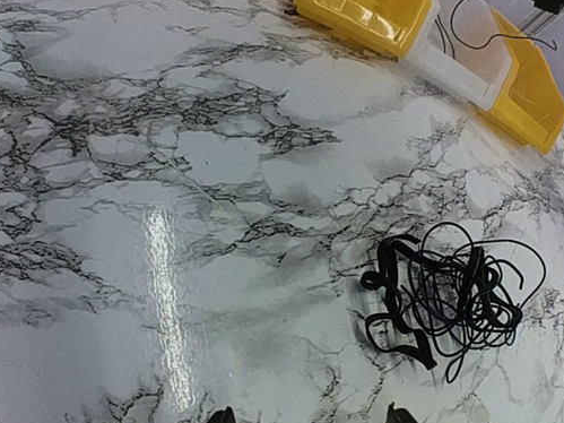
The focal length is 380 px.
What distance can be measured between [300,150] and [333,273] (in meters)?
0.092

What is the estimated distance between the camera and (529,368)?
0.279m

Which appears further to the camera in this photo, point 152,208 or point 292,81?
point 292,81

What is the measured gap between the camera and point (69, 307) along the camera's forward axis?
17.4cm

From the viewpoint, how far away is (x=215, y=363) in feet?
0.629

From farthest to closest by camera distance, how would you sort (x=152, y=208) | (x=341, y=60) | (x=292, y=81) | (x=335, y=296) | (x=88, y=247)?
1. (x=341, y=60)
2. (x=292, y=81)
3. (x=335, y=296)
4. (x=152, y=208)
5. (x=88, y=247)

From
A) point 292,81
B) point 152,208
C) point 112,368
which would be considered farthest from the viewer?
point 292,81

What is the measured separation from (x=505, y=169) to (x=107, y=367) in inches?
16.95

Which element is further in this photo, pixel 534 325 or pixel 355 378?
pixel 534 325

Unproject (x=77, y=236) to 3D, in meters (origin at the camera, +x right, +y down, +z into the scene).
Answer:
(-0.113, 0.013, 0.191)

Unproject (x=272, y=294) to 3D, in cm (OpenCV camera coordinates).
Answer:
(-0.6, 4.9, 22.1)

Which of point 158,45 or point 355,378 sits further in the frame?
point 158,45

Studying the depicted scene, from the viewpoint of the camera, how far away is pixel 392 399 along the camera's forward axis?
21.9cm

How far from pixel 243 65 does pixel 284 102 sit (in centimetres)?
4.6

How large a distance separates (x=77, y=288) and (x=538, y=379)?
15.03 inches

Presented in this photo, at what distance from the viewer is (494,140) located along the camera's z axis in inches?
15.89

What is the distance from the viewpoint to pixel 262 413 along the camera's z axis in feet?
0.619

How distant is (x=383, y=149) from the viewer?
310 mm

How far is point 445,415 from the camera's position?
22.8cm

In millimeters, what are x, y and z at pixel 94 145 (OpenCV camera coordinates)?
(-117, -42, 216)

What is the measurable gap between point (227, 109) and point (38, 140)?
0.132 metres

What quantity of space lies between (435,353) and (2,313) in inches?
10.87

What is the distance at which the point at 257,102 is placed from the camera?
27.9cm
